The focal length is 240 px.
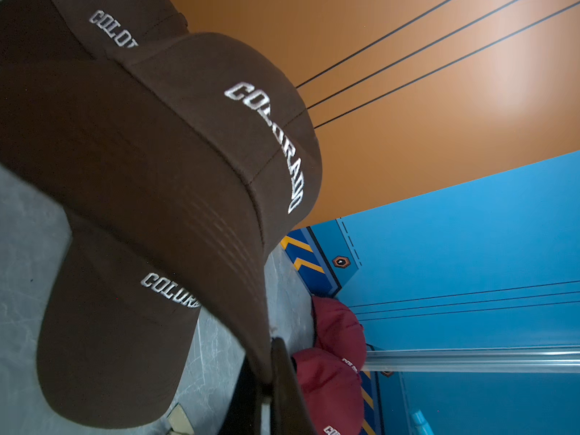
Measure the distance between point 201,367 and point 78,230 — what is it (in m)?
0.211

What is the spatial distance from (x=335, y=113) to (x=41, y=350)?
1.520ft

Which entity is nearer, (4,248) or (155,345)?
(4,248)

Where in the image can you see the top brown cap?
[153, 150]

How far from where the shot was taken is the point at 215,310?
69 millimetres

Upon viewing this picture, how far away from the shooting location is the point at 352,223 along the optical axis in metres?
0.579

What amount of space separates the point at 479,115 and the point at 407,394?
809 millimetres

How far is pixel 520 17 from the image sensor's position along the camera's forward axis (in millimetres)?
343

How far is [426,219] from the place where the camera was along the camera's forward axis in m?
0.552

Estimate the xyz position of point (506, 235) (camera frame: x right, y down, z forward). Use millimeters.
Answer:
(449, 35, 556)

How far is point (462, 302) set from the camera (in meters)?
0.697

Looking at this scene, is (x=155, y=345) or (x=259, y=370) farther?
(x=155, y=345)

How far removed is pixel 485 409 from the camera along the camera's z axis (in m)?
0.756

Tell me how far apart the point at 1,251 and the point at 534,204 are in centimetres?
75.9

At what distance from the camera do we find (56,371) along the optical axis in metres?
0.177

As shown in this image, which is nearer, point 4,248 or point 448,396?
point 4,248

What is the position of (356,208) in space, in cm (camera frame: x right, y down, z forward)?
(14.3, -1.9, 55.2)

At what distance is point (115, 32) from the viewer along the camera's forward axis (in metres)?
0.228
